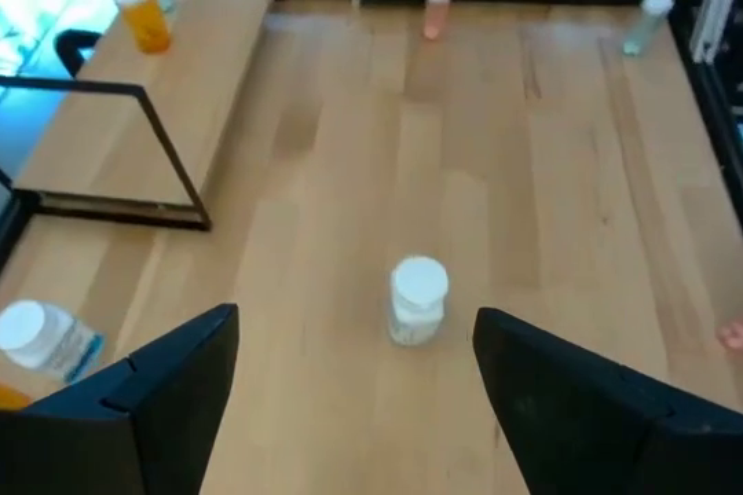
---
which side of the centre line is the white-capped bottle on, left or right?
left
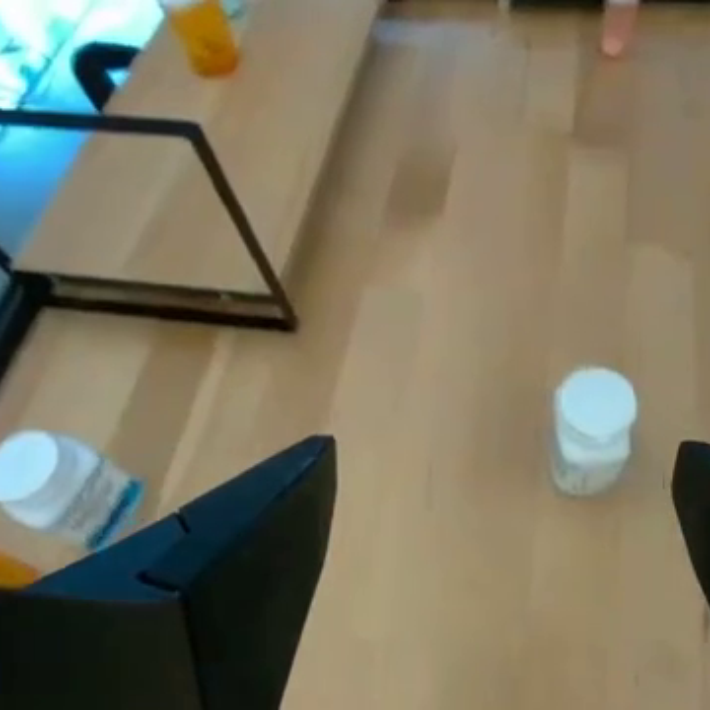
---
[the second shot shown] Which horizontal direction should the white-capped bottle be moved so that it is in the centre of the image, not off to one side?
right
